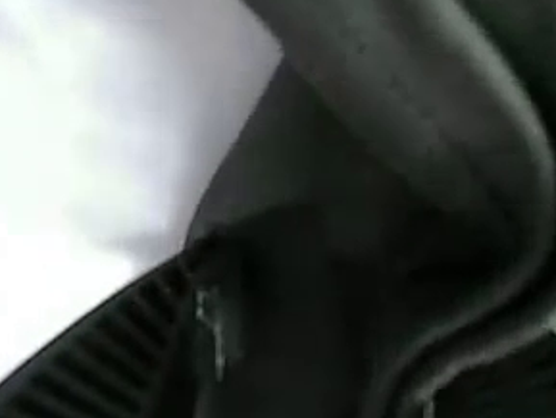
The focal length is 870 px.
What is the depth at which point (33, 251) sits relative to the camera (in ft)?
0.396

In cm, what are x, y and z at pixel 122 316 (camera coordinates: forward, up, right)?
(11.0, -1.3, -1.9)

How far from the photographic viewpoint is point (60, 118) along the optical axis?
10.8 cm

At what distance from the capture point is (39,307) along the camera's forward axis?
0.127m

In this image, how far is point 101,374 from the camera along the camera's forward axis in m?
0.101

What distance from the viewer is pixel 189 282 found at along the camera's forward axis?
11.9 cm

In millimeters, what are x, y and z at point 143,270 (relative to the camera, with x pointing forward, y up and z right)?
(125, -9, -19)

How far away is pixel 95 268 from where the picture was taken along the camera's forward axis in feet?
0.406

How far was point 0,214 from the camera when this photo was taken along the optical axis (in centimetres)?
11.6

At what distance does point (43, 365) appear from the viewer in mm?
101

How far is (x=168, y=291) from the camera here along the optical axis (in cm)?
11.6

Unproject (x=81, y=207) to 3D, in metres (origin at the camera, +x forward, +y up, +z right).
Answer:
(0.117, 0.000, -0.026)
